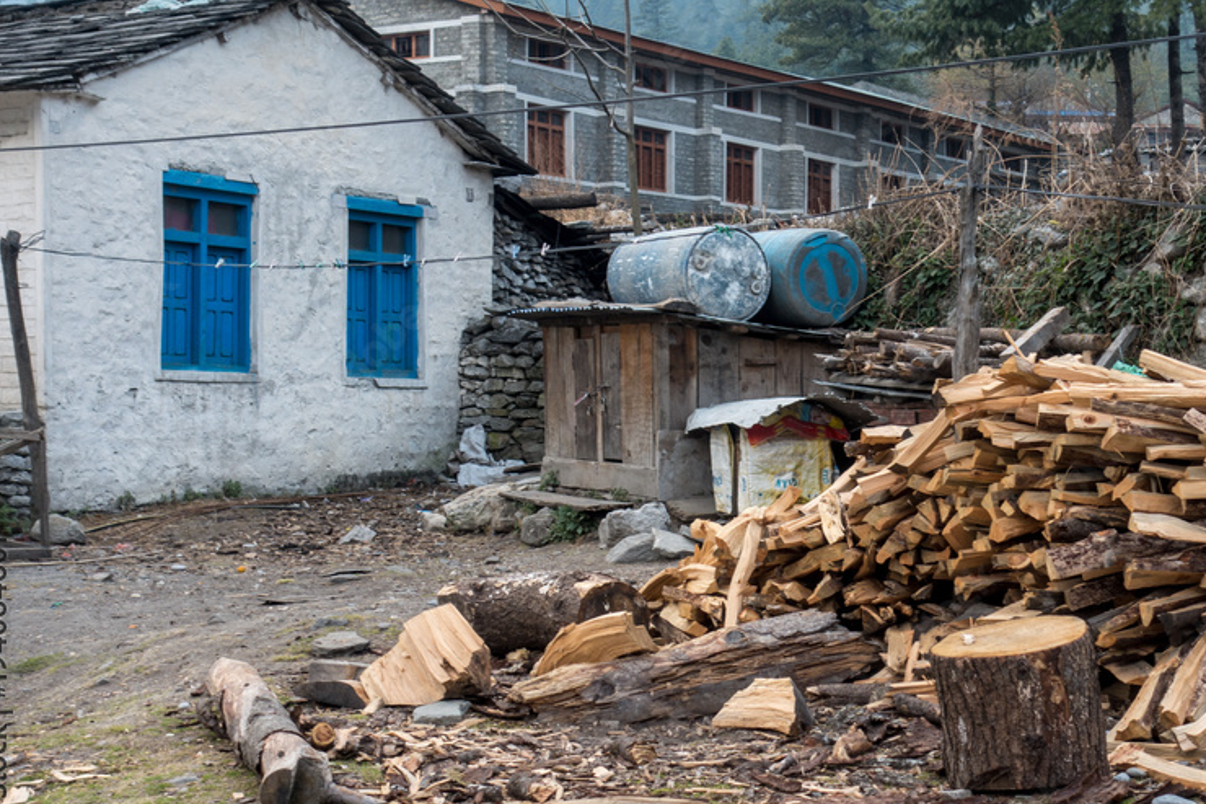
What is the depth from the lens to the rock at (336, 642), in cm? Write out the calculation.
Edges: (309, 651), (369, 643)
True size parallel to the image plane ≈ 35.3 cm
Size in the image = √((369 - 309)² + (651 - 643)²) = 61 px
Focal length ≈ 1190 px
Distance = focal length · true size / size in the image = 1190 · 35.3 / 61 = 688.6 cm
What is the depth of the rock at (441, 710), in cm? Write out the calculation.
Edges: (412, 712), (470, 712)
True size parallel to the image plane ≈ 27.9 cm
Size in the image = 470 - 412 = 58 px
Distance = focal length · true size / size in the image = 1190 · 27.9 / 58 = 572.4 cm
